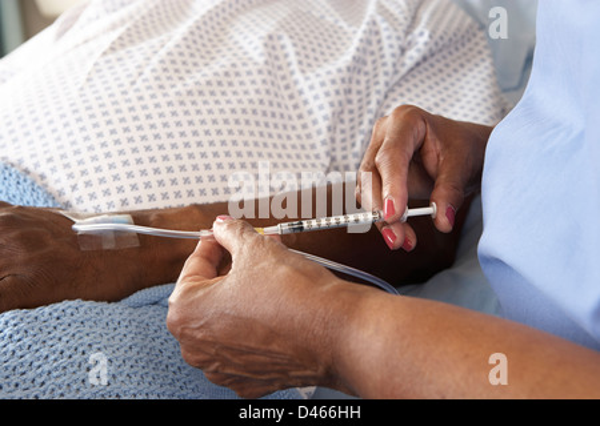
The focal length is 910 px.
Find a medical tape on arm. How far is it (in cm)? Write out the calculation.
Position in the image: (103, 234)
Edge pixels: (60, 212), (139, 240)
Span in pixels = sqrt((139 - 60)^2 + (240 - 212)^2) = 84 px
Real span ≈ 6.5 cm
Distance = focal length * real span / span in pixels = 910 * 6.5 / 84 = 70.4 cm
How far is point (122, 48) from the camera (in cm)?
83.1
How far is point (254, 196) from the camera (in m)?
0.763
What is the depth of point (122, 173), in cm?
73.5
